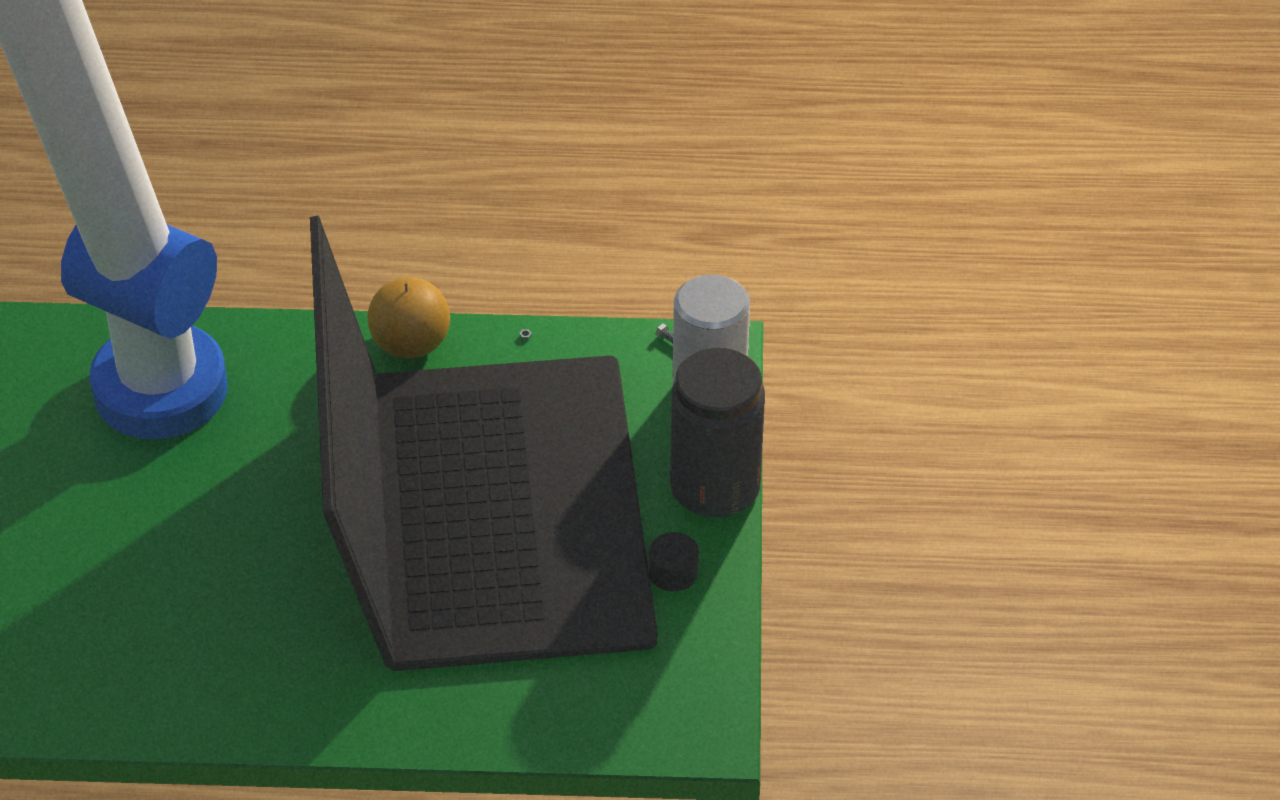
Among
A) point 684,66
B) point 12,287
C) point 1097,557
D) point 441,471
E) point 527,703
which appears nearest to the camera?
point 527,703

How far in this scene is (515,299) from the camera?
3.714 meters

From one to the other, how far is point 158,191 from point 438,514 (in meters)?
1.526

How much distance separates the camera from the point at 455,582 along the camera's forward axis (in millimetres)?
2400

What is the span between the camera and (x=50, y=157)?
2.282 meters

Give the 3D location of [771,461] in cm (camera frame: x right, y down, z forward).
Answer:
(16.2, 7.6, 352.6)

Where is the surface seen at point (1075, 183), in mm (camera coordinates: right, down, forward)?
(587, -292, 3866)

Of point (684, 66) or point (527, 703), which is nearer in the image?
point (527, 703)

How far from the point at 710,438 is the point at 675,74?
170.2 centimetres

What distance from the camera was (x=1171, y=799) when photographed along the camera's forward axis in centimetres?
318.8

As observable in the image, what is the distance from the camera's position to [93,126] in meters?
2.243

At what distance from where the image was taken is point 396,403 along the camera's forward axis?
2538 millimetres

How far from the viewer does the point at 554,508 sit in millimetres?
2457

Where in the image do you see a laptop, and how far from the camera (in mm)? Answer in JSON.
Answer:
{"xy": [479, 499], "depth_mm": 2462}

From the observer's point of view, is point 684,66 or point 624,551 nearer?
point 624,551

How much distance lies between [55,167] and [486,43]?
1.813 m

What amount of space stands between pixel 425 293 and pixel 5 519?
41.6 cm

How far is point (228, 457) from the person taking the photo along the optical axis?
98.87 inches
